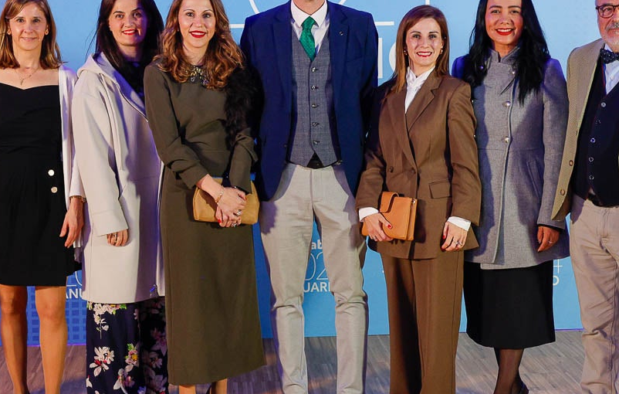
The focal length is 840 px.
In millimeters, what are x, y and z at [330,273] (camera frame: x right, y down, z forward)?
(86, 310, 3476)

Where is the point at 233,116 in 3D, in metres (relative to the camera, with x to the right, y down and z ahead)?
(-0.29, -0.31, 3.24)

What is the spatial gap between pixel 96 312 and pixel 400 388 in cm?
126

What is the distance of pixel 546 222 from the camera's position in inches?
129

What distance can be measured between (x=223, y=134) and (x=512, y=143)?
112cm

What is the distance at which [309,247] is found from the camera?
350 cm

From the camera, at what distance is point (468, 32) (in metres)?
4.86

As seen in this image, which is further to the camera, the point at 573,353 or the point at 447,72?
the point at 573,353

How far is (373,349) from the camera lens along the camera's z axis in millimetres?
4768

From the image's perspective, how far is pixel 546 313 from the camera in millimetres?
3417

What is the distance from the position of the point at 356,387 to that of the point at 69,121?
157cm

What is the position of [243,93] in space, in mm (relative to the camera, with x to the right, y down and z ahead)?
(-257, -401, 3250)

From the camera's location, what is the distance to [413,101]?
325 centimetres

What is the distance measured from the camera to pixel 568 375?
4226 millimetres

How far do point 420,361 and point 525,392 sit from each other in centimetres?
54

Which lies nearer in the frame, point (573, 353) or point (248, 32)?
point (248, 32)

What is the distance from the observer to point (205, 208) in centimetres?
316

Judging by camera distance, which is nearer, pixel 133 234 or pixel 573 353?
pixel 133 234

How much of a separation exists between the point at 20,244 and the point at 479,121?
1.87 m

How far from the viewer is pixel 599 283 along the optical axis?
333cm

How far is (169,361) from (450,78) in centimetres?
155
